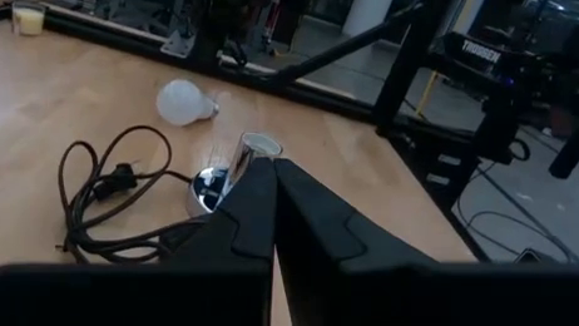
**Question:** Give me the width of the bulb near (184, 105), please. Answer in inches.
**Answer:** About 2.4 inches

